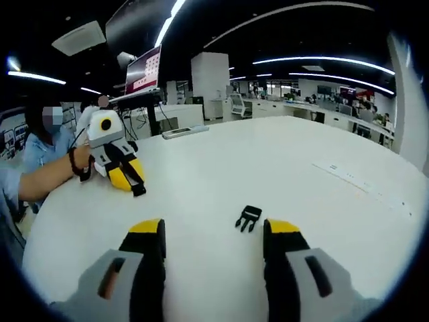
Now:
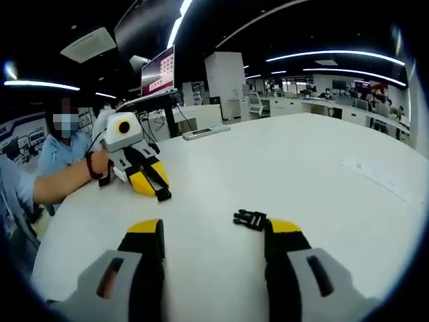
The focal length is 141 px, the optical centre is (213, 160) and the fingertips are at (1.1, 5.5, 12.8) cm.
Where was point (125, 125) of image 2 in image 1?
[107, 122]
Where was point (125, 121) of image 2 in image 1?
[107, 119]
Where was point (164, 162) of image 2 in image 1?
[141, 159]
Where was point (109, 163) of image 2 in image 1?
[90, 158]
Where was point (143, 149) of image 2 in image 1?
[122, 147]
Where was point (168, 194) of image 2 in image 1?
[143, 190]
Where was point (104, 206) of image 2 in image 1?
[86, 202]
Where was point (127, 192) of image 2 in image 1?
[106, 187]
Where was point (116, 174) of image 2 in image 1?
[96, 169]
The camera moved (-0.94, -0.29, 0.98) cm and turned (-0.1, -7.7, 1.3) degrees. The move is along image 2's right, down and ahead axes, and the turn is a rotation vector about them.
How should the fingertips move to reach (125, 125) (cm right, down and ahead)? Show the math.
Match in image 1: (107, 122)
Lens distortion: too large to triangulate
Estimated depth ≈ 21.8 cm
Right of the camera ≈ -16.2 cm
Down from the camera ≈ -6.4 cm
From the fingertips = (right, down, depth) − fingertips = (-16.2, -6.4, 21.8) − (1.1, 5.5, 12.8) = (-17.3, -11.9, 9.0) cm
Between the fingers? no
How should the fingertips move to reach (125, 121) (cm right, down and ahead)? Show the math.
Match in image 1: (107, 119)
Lens distortion: too large to triangulate
Estimated depth ≈ 21.7 cm
Right of the camera ≈ -16.3 cm
Down from the camera ≈ -7.1 cm
From the fingertips = (right, down, depth) − fingertips = (-16.3, -7.1, 21.7) − (1.1, 5.5, 12.8) = (-17.4, -12.6, 8.9) cm
Between the fingers? no
